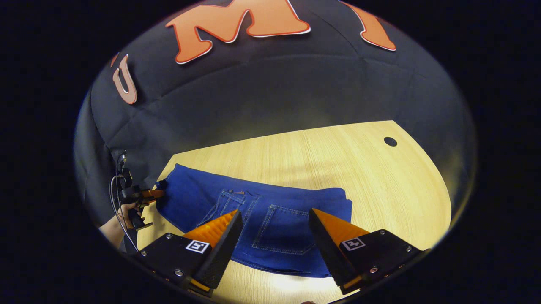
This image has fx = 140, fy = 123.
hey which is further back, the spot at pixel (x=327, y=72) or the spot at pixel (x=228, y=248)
The more distant is the spot at pixel (x=327, y=72).
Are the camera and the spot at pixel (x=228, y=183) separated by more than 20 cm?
Yes.
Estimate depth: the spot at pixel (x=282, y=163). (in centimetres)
Around 34.1 cm.
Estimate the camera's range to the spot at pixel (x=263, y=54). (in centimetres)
The depth is 22.8 cm.
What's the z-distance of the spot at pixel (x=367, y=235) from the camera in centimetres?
It's 6.4 cm away.
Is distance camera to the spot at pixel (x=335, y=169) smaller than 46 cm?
Yes.
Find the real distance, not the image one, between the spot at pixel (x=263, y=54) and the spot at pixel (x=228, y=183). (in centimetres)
Close to 36.6 cm.
